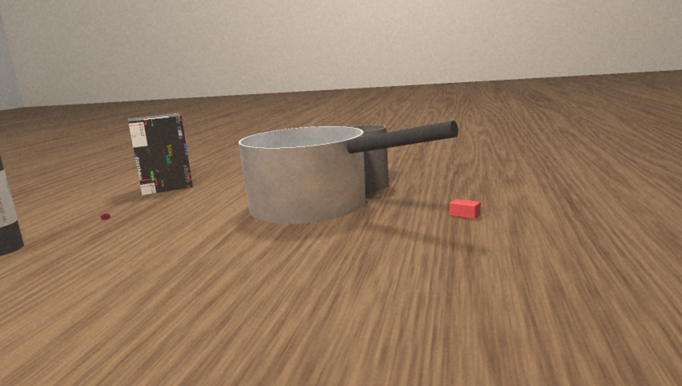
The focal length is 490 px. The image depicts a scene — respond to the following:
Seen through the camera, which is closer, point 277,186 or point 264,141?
point 277,186

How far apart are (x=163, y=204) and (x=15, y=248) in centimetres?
24.1

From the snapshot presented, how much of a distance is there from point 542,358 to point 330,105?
6.837ft

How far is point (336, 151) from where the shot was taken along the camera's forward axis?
2.365 feet

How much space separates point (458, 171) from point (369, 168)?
207mm

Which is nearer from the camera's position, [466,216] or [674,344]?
[674,344]

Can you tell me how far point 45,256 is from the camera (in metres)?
0.677

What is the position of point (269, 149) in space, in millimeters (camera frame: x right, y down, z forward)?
(-102, -62, 710)

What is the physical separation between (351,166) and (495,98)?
5.285 ft

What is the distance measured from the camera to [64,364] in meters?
0.422

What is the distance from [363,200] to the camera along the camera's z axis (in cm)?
79.4

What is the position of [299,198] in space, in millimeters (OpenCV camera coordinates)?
(-61, 8, 723)

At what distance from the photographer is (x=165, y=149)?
3.157 ft

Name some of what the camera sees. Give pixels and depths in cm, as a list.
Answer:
- block (465, 208): 70.2 cm
- pot (317, 169): 71.4 cm
- box (160, 153): 96.0 cm

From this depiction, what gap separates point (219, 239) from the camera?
0.694 meters

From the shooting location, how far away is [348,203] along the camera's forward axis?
2.479 feet

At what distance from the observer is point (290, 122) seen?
1.876 meters

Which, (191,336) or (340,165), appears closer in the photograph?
(191,336)
